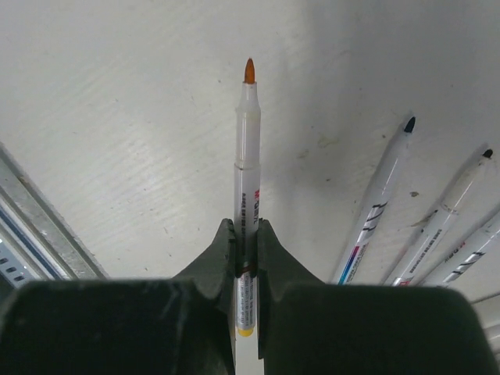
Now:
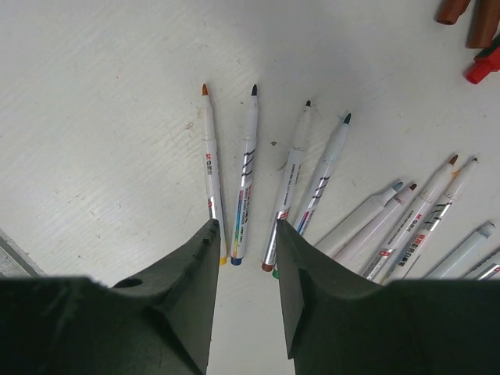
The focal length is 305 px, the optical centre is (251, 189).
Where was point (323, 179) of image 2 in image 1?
[476, 254]
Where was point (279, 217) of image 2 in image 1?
[396, 284]
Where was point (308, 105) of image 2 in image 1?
[487, 155]
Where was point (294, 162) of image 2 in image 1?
[441, 226]
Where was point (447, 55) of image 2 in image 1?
out of view
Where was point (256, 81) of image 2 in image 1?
[416, 113]
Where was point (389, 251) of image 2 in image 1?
out of view
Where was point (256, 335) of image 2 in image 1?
out of view
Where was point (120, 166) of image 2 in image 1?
[206, 188]
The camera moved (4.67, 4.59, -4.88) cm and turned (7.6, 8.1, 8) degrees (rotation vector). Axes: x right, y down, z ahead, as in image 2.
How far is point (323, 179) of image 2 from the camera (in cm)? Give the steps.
Match in image 1: (476, 254)
Lens distortion: small
Corrected for the turn = (476, 254) rotated by (-7.6, -8.1, -8) degrees = (430, 262)
Parallax in x = 430 - 323 = 107 px
Pixels from centre = 430 - 251 = 179 px
Depth = (focal length * move right - pixels from centre * move ahead) / parallax = (305 * 4.67 - 179 * (-4.88)) / 107 = (1424.35 - (-873.52)) / 107 = 2297.87 / 107 = 21.5 cm
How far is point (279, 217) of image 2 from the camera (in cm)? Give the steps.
Match in image 1: (396, 284)
Lens distortion: small
Corrected for the turn = (396, 284) rotated by (-7.6, -8.1, -8) degrees = (366, 305)
Parallax in y = 305 - 217 = 88 px
Pixels from centre = 305 - 189 = 116 px
Depth = (focal length * move down - pixels from centre * move ahead) / parallax = (305 * 4.59 - 116 * (-4.88)) / 88 = (1399.95 - (-566.08)) / 88 = 1966.03 / 88 = 22.3 cm
